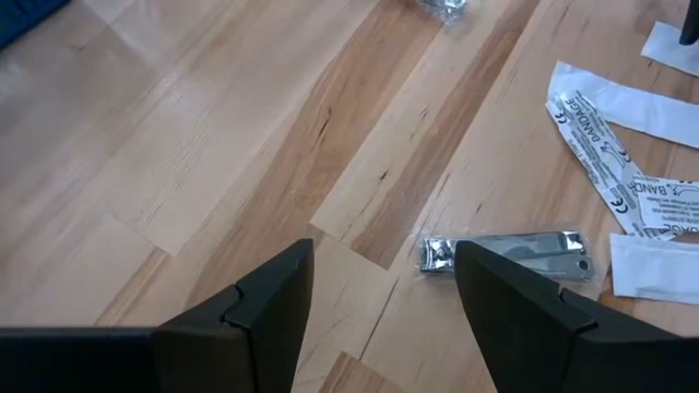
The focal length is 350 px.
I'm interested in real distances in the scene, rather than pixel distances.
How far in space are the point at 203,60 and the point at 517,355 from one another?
21.4cm

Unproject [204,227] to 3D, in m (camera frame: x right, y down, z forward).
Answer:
(-0.071, 0.014, 0.170)

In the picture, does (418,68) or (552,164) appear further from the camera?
(418,68)

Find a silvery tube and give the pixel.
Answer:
[509,251]

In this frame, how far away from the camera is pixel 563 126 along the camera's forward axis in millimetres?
187

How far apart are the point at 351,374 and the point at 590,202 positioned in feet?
0.466

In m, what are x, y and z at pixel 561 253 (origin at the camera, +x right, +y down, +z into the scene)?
(0.096, 0.025, 0.161)

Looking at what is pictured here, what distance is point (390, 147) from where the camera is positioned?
18.6cm

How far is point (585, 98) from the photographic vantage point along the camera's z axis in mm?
195

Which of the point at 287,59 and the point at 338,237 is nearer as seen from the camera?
the point at 338,237

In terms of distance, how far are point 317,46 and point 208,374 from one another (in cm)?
20.1

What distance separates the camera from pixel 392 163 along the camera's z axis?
0.183 meters

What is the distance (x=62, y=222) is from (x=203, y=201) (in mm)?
69

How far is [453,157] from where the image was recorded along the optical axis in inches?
7.24

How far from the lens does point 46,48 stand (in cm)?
21.0

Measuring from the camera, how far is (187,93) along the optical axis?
199mm

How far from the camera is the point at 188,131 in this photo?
19.0cm

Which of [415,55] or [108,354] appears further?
[415,55]
